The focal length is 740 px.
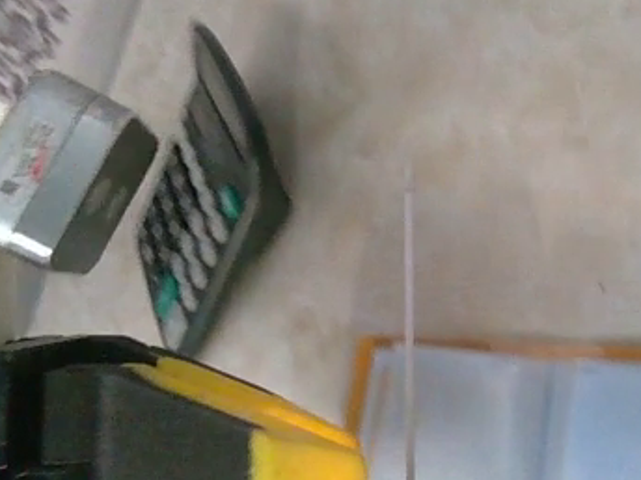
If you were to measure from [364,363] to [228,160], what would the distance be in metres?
0.130

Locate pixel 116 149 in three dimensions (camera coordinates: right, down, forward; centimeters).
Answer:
(-4.9, -2.2, 18.5)

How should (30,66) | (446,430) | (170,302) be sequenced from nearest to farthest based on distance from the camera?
(446,430) < (170,302) < (30,66)

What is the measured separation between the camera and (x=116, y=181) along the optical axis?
0.194 metres

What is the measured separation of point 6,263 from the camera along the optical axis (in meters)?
0.193

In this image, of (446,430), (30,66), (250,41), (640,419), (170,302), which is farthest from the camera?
(30,66)

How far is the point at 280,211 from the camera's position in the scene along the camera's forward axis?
342 mm

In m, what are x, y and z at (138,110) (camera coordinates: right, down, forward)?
(-0.132, -0.095, 0.557)

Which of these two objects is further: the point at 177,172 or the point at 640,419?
the point at 177,172

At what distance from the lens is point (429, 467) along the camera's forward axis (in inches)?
8.87

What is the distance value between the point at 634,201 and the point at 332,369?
0.453 ft

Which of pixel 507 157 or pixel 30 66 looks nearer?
pixel 507 157

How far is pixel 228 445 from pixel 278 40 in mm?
294

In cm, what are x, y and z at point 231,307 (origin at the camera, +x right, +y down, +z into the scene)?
(-4.3, 3.4, 36.8)

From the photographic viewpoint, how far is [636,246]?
19.9 centimetres

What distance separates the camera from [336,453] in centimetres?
17.6

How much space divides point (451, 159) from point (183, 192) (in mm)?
173

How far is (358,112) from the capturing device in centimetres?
32.8

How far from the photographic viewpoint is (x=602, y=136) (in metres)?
0.219

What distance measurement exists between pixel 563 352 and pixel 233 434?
0.338 ft

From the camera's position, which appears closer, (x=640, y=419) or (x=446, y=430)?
(x=640, y=419)

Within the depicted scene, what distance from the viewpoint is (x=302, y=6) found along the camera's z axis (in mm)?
398

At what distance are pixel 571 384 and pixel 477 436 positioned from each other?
0.034 metres
